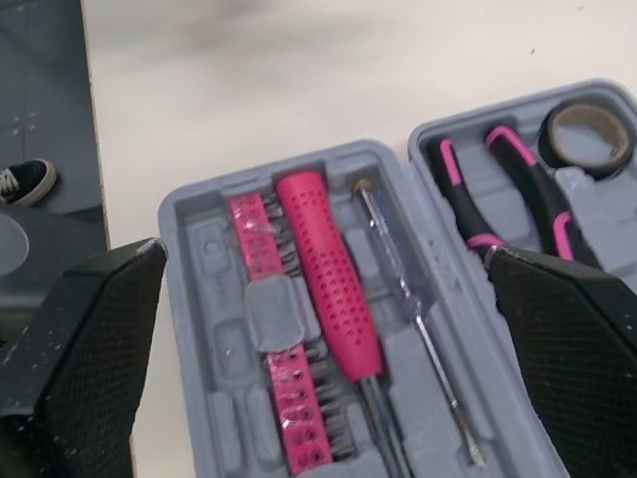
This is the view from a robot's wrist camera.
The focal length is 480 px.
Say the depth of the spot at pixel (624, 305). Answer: 7 centimeters
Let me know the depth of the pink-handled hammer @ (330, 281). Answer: 21 centimeters
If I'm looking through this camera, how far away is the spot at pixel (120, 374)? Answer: 7 centimeters
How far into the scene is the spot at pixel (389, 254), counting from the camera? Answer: 22 centimeters
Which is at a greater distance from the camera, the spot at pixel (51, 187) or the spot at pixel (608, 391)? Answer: The spot at pixel (51, 187)
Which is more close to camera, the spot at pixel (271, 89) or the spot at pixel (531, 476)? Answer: The spot at pixel (531, 476)
